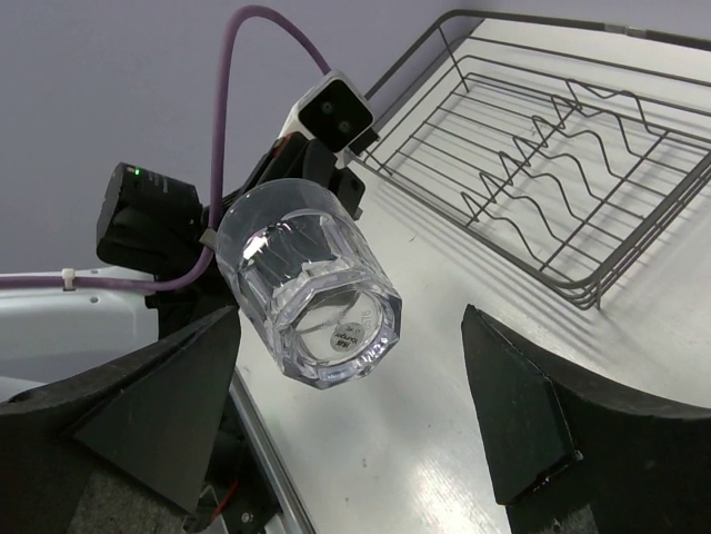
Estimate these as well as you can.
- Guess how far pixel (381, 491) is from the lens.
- 44.7 cm.
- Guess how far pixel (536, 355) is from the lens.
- 9.9 cm.
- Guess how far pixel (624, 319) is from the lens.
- 40.4 cm.
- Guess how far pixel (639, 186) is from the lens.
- 45.4 cm.
